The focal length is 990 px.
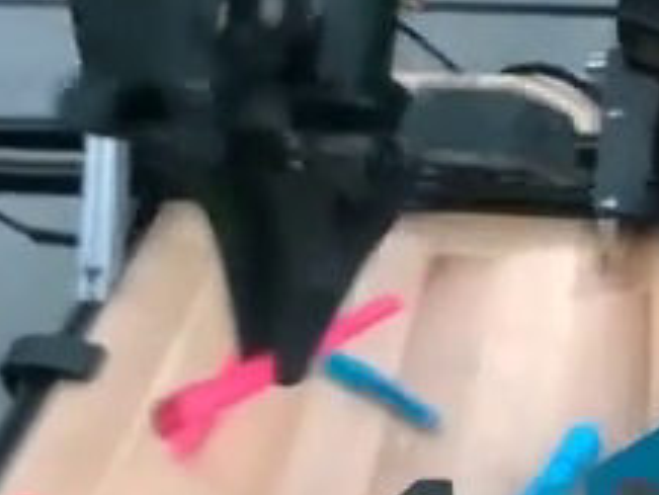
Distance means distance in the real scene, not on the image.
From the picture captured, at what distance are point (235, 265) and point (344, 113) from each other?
0.066 metres

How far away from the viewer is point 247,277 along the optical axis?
0.334 m

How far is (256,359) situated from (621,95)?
458 millimetres

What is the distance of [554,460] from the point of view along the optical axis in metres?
0.472

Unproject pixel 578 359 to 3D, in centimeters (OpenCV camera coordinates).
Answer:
(14.1, 6.4, 54.3)

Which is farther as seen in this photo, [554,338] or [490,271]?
[490,271]

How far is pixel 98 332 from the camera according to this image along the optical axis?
2.041 ft

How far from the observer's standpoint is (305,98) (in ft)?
0.989

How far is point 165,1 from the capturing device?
269 mm

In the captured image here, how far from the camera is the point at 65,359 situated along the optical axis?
1.946 feet

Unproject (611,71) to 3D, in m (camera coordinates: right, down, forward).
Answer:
(0.212, -0.130, 0.733)

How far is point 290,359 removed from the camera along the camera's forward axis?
0.334 metres

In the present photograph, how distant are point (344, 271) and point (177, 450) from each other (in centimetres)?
24.2

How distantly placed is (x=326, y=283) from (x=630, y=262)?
336 millimetres

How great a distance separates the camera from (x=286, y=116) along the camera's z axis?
1.008 ft

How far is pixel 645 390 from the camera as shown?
51.6 centimetres

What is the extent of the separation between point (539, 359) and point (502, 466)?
0.080m

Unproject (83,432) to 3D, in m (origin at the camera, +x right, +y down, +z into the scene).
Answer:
(-0.134, 0.104, 0.555)

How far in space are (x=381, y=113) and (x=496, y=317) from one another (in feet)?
0.981

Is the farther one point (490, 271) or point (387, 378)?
point (490, 271)
